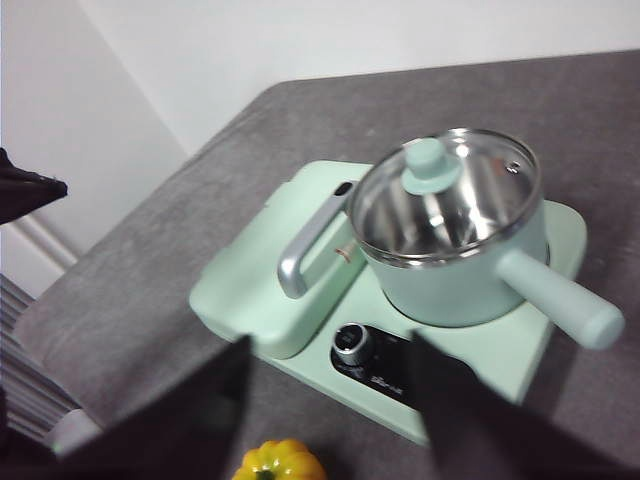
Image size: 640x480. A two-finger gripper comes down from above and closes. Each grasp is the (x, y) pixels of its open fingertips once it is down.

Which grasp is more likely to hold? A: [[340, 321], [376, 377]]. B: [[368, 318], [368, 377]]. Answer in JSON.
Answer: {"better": "A", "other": "blocked"}

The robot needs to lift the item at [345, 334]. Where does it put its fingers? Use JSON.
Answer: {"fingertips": [[346, 317], [369, 383]]}

